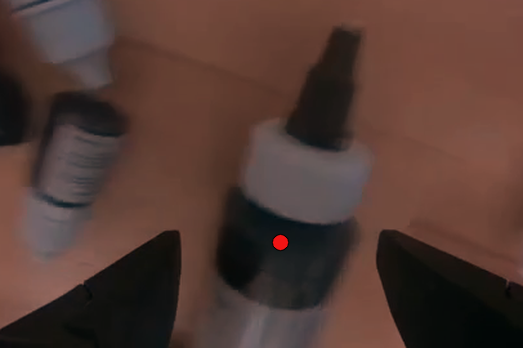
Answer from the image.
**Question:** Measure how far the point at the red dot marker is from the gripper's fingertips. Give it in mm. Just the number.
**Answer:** 14

